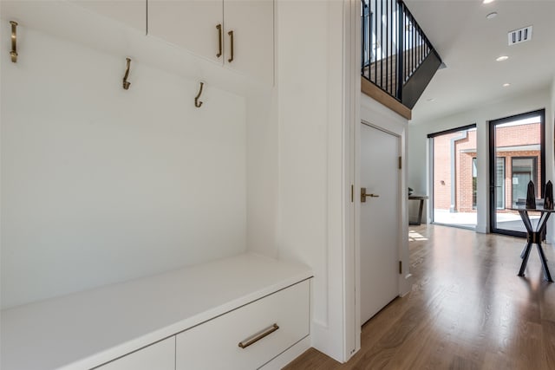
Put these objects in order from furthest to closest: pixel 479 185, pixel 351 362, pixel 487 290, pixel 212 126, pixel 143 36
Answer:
pixel 479 185 → pixel 487 290 → pixel 212 126 → pixel 351 362 → pixel 143 36

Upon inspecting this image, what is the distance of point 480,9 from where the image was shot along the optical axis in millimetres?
2582

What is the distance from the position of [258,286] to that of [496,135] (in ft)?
20.1

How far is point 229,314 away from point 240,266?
494 mm

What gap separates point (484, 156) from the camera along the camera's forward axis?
529 centimetres

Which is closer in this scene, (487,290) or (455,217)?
(487,290)

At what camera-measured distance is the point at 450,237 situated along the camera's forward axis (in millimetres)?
4797

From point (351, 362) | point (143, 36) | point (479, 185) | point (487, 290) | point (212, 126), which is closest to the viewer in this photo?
point (143, 36)

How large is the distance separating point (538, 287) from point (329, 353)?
95.8 inches

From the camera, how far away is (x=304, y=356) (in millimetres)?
1460

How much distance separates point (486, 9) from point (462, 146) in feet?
13.6

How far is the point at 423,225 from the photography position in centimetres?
616

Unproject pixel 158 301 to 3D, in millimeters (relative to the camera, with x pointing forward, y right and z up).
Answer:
(1137, -521, -512)

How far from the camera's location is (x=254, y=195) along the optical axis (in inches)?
74.0

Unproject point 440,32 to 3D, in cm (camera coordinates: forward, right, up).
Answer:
(302, 190, 177)

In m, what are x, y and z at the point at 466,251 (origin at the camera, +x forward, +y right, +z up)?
(3.83, 2.79, -0.98)

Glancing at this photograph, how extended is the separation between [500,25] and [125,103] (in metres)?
3.74

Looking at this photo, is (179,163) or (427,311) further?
(427,311)

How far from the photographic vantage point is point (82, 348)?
818 millimetres

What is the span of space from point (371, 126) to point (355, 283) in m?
1.09

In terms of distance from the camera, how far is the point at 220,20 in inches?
54.1

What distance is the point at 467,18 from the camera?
2.73 meters

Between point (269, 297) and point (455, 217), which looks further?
point (455, 217)
